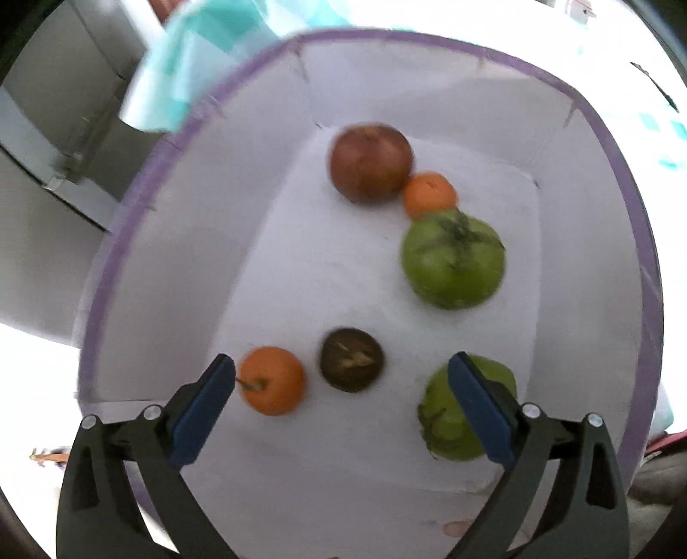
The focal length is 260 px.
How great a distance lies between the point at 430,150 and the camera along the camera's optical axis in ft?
0.792

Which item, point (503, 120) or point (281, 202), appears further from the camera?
point (281, 202)

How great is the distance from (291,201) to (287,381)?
16.9 cm

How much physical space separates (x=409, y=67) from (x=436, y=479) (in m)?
0.338

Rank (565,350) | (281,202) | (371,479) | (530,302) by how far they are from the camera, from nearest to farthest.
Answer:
(565,350), (371,479), (530,302), (281,202)

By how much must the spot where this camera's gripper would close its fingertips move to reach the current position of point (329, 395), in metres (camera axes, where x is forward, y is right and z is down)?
(0.063, -0.010, 0.054)

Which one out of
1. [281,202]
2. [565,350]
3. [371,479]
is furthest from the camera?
[281,202]

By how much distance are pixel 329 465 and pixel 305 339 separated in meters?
0.107

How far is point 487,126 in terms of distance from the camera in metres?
0.188

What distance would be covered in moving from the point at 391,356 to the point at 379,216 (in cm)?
12.5

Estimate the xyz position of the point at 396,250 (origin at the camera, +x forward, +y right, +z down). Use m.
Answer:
(0.224, 0.047, -0.027)

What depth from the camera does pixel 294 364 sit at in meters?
0.183

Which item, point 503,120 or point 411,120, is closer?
point 503,120

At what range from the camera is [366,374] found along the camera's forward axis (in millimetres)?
174

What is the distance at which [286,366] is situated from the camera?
0.586 ft

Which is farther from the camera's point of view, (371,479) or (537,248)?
(537,248)

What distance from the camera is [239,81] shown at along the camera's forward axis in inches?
5.72

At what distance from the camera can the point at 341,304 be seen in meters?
0.216

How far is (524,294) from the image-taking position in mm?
196

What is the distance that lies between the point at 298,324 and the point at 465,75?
257 millimetres

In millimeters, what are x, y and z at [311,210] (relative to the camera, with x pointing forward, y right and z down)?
(248, -29, -69)

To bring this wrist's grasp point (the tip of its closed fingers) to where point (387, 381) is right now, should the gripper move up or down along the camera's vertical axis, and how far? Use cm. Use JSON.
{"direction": "down", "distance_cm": 4.1}

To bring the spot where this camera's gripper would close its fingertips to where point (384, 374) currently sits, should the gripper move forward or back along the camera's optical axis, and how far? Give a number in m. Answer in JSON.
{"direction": "forward", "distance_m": 0.063}

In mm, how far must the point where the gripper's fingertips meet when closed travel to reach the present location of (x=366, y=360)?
51

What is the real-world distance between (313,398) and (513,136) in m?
0.293

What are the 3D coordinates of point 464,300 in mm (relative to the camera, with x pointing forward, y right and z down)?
(162, 81, 12)

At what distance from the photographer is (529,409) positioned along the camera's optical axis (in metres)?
0.061
